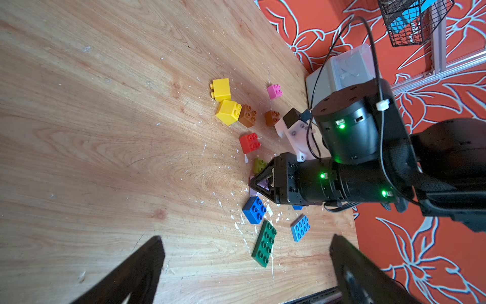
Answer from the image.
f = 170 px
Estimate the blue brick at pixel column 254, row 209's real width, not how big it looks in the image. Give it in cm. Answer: Approx. 3.8 centimeters
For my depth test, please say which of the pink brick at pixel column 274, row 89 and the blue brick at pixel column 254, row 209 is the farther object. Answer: The pink brick
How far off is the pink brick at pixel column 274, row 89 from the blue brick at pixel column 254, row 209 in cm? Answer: Approx. 29.2 centimeters
